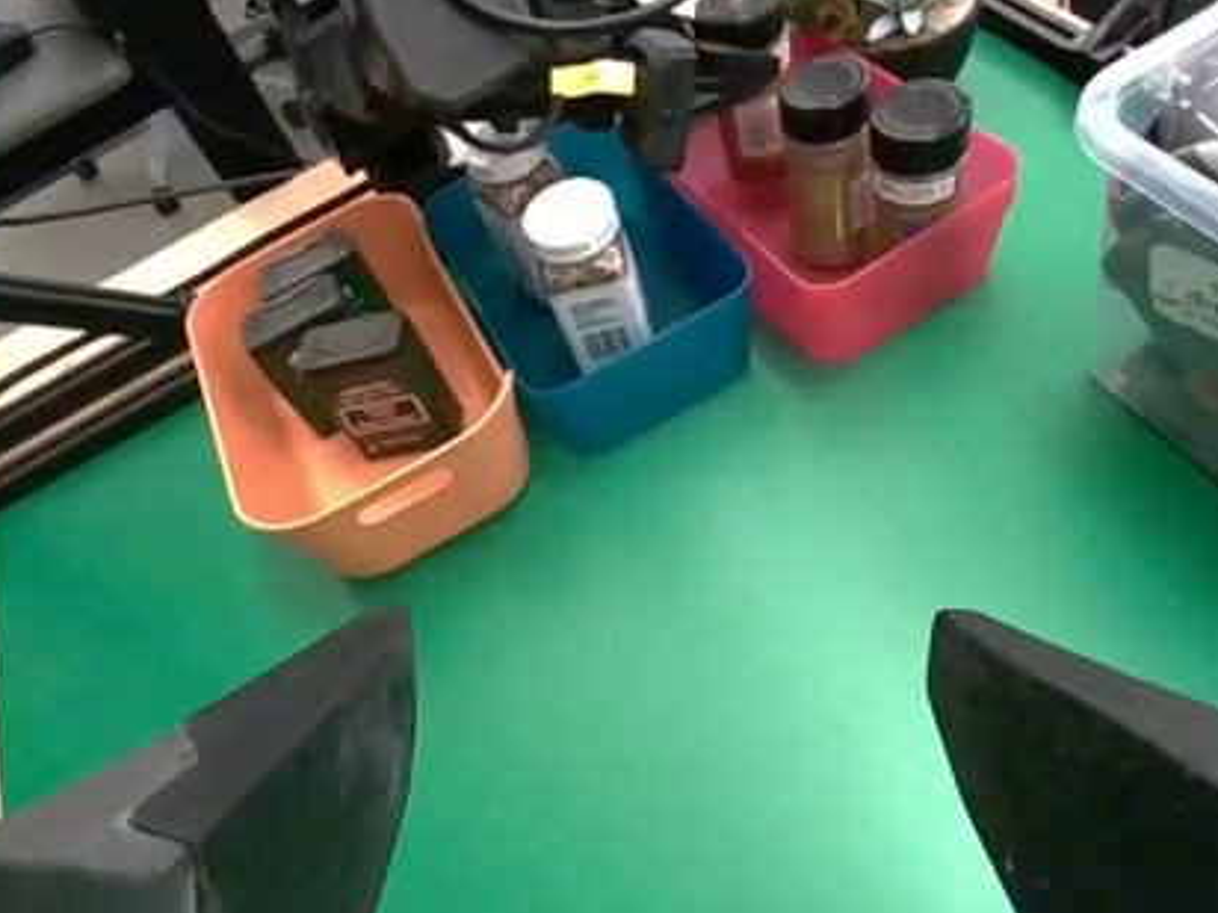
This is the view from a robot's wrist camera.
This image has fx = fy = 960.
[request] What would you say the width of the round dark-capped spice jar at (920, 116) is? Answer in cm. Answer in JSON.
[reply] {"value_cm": 4.1}
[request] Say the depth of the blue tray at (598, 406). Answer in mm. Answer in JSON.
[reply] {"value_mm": 479}
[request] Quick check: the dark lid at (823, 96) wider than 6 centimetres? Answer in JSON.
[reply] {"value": false}
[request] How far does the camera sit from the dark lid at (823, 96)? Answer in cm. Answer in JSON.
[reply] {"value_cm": 45.5}
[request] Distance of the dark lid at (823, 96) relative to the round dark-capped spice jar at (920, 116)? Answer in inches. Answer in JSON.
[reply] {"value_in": 1.9}
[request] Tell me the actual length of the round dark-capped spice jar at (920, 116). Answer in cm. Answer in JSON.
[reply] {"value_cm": 6.8}
